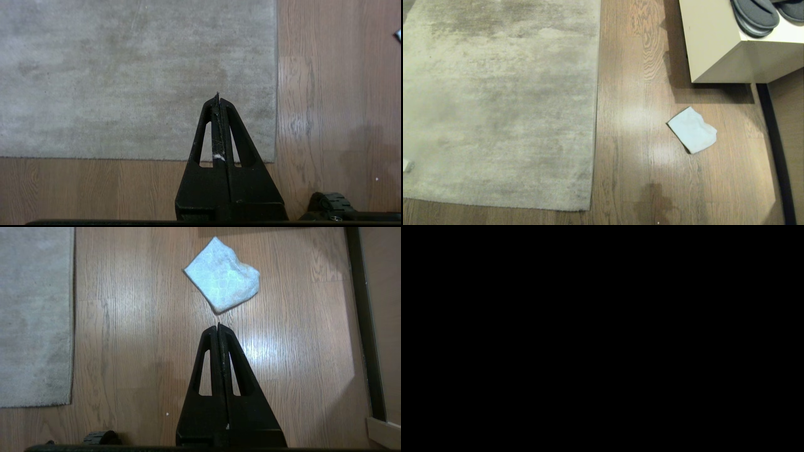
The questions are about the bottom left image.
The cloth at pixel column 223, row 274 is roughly 22 centimetres across.
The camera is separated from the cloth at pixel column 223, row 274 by 64 centimetres.
